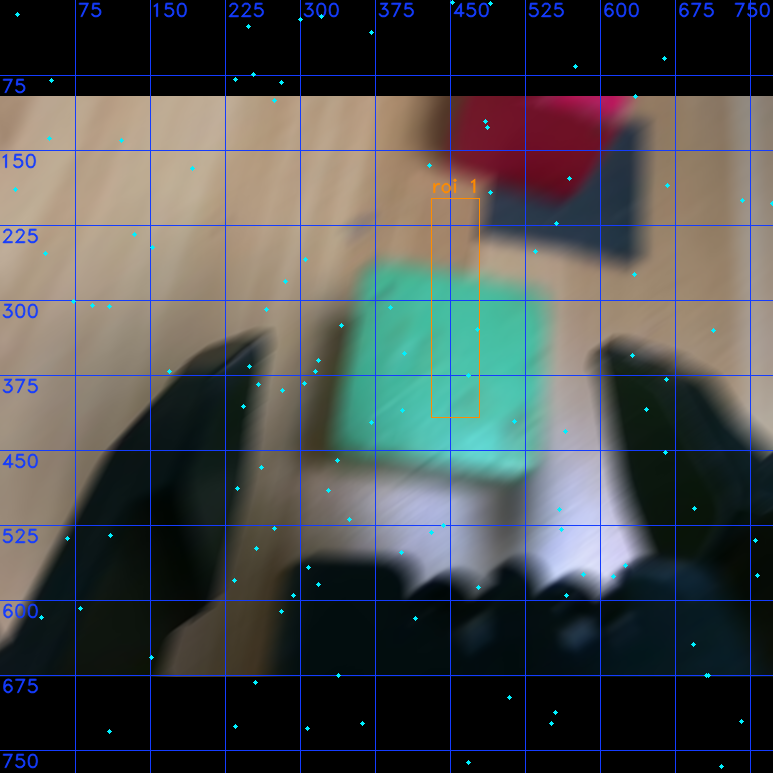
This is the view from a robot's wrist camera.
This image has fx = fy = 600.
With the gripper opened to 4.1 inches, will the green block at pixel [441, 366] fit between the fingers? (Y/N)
Y
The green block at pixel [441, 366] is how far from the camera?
The camera is 5.0 inches from the green block at pixel [441, 366].
